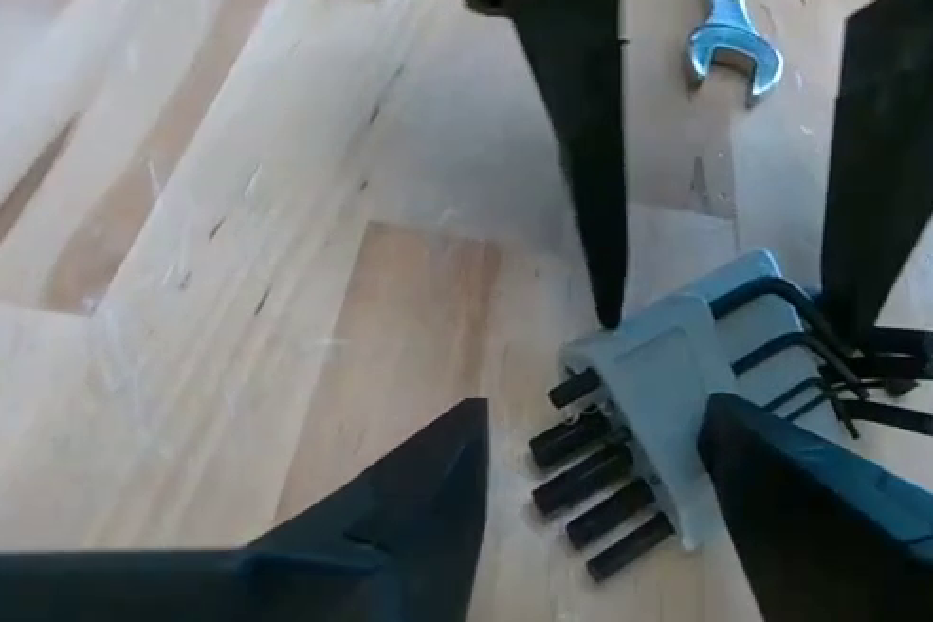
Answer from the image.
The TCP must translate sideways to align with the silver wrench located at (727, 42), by 4.1 centimeters to the right.
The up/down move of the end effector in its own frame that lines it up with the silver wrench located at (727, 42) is 6.8 centimeters up.
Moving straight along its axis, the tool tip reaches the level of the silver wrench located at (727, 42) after 9.3 centimeters.
